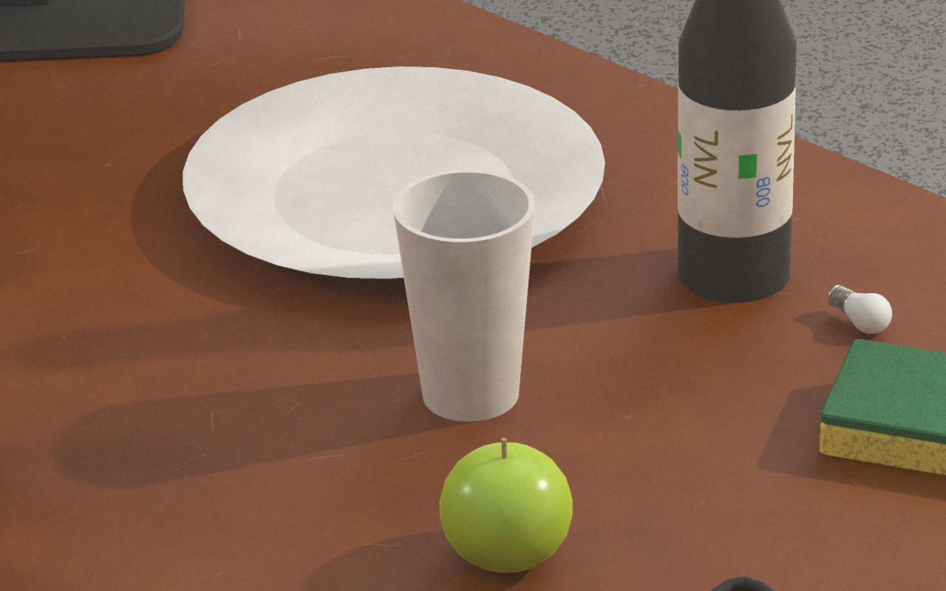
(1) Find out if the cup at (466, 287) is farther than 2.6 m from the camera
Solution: no
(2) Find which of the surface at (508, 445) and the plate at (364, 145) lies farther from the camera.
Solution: the plate at (364, 145)
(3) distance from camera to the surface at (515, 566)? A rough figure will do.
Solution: 1.5 m
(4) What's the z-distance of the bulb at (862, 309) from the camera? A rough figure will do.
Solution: 1.7 m
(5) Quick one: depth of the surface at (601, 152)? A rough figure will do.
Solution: 1.8 m
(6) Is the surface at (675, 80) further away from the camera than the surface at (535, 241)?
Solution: yes
